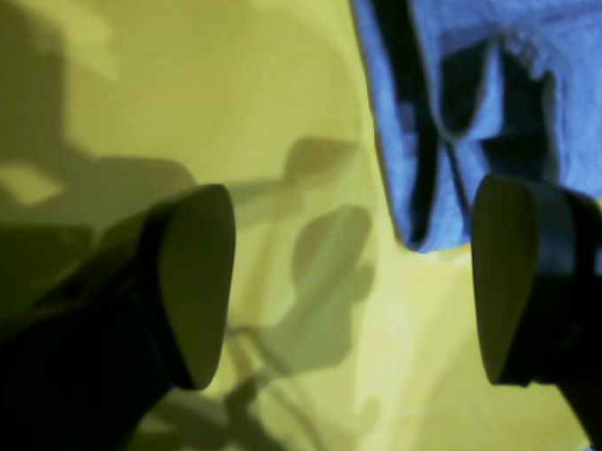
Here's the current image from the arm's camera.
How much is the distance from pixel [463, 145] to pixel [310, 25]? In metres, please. I get 0.061 metres.
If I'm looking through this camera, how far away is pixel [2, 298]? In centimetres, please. Pixel [2, 298] sits about 13.7 centimetres away.
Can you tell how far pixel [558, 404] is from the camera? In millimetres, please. Roughly 194 millimetres from the viewpoint.
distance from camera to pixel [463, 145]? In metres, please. Its depth is about 0.153 metres.
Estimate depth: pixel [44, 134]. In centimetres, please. It's roughly 13.7 centimetres from the lens.
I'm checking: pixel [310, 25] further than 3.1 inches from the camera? Yes
